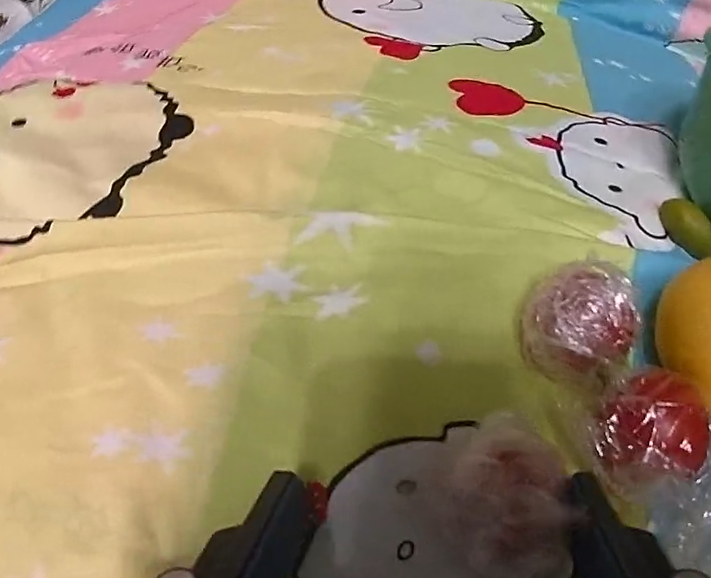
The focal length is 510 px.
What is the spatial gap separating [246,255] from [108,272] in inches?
2.01

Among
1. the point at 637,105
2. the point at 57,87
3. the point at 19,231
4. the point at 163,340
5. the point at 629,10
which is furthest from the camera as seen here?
the point at 629,10

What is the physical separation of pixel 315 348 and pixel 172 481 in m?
0.06

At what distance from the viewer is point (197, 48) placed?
27.8cm

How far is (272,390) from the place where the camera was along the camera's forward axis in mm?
140

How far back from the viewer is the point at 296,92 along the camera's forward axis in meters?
0.24

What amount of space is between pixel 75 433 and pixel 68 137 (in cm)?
15.3

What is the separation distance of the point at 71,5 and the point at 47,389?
36.1 centimetres

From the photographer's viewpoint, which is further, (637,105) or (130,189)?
(637,105)

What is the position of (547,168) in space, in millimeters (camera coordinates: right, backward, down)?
(85, -216, -57)

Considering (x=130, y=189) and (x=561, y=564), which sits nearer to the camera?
(x=561, y=564)

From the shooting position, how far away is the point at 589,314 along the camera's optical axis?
13.2cm

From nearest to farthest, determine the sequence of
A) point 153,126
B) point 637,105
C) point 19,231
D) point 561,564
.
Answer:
point 561,564 → point 19,231 → point 153,126 → point 637,105

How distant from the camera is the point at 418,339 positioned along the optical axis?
0.495 ft

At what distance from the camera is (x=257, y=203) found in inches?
7.47

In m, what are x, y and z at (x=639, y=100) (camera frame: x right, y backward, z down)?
(0.179, -0.282, -0.130)

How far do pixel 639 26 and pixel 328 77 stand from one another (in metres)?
0.36

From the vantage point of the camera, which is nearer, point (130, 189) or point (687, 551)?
point (687, 551)

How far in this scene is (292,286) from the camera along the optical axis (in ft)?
0.53

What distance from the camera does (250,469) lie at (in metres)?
0.12

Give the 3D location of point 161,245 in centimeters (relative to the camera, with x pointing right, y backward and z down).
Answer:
(-7.0, -17.4, -1.7)

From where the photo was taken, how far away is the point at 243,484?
123 millimetres
